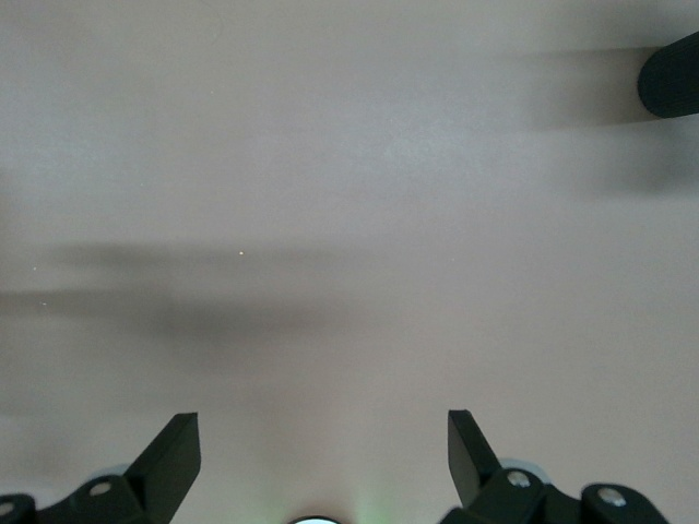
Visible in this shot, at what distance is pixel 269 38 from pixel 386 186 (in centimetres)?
25.6

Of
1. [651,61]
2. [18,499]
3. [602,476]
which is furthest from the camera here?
[602,476]

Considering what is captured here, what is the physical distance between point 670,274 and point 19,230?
970mm

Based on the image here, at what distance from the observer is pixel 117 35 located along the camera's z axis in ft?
1.87

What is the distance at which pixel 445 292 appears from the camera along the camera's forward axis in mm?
633

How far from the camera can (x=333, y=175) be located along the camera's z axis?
60.4 centimetres

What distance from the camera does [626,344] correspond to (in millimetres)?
646

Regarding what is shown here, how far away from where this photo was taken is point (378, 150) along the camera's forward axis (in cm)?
59.7

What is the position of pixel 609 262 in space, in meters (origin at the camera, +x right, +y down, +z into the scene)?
(0.383, -0.002, 0.623)

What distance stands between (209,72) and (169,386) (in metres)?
0.47

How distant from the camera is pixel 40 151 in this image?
23.57 inches

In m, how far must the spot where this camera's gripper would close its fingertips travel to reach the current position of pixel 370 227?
0.47

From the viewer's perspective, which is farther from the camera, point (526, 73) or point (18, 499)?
point (526, 73)

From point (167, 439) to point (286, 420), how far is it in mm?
583

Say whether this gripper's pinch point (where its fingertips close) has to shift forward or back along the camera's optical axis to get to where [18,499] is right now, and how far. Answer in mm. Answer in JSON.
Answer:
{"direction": "back", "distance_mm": 64}

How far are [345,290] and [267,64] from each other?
33.7 cm

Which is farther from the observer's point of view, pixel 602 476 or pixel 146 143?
pixel 602 476

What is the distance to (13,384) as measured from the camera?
2.175ft

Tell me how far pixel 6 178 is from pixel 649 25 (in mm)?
923

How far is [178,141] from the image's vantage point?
596 millimetres

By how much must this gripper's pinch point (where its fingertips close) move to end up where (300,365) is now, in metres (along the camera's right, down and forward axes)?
(-0.069, 0.098, 0.492)

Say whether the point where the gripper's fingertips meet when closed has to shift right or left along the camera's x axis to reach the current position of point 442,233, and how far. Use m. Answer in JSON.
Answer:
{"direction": "right", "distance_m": 0.143}

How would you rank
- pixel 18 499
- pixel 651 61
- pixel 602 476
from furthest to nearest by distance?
pixel 602 476 > pixel 651 61 > pixel 18 499

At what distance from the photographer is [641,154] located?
595 millimetres

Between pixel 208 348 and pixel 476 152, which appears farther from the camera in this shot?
pixel 208 348

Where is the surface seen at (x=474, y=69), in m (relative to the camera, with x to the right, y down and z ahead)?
(0.168, -0.267, 0.577)

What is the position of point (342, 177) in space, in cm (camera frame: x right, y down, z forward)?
(-1.4, -12.3, 60.4)
